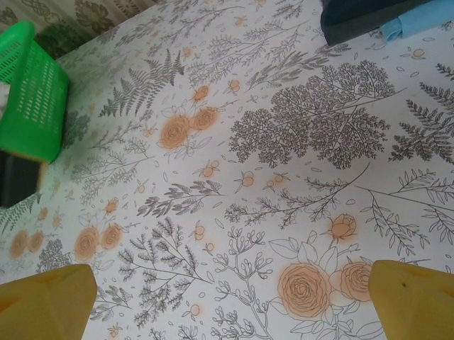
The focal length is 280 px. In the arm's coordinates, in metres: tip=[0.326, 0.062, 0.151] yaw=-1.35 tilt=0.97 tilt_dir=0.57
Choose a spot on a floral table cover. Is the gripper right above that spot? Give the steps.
Floral table cover: pixel (245, 161)
Where the gripper would land: (316, 288)
Offset right in the picture ≈ -0.050 m
Offset up in the picture ≈ 0.118 m
Picture right, in the arm's axes = (cos(yaw), sin(yaw)) = (cos(-1.35), sin(-1.35)) = (0.219, -0.976)
Picture up, in the arm's axes = (-sin(yaw), cos(yaw)) = (0.976, 0.219)
Move = offset right · picture right + offset up · picture up = -0.050 · (0.219, -0.976) + 0.118 · (0.976, 0.219) = (0.104, 0.075) m
Goal = tip + move = (0.326, 0.062) + (0.104, 0.075) = (0.430, 0.137) m
Distance to move = √(0.104² + 0.075²) = 0.128 m
Lined up (within 0.02 m)? 0.128 ≥ 0.02, so no
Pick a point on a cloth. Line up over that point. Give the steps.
Cloth: pixel (434, 13)
Where the gripper would land: (316, 288)
Offset right in the picture ≈ 0.130 m
Offset up in the picture ≈ 0.199 m
Picture right, in the arm's axes = (cos(yaw), sin(yaw)) = (cos(-1.35), sin(-1.35)) = (0.219, -0.976)
Picture up, in the arm's axes = (-sin(yaw), cos(yaw)) = (0.976, 0.219)
Move = offset right · picture right + offset up · picture up = 0.130 · (0.219, -0.976) + 0.199 · (0.976, 0.219) = (0.223, -0.083) m
Goal = tip + move = (0.326, 0.062) + (0.223, -0.083) = (0.549, -0.021) m
Distance to move = √(0.223² + (-0.083)²) = 0.238 m
Already lined up (within 0.02 m)? 0.238 ≥ 0.02, so no
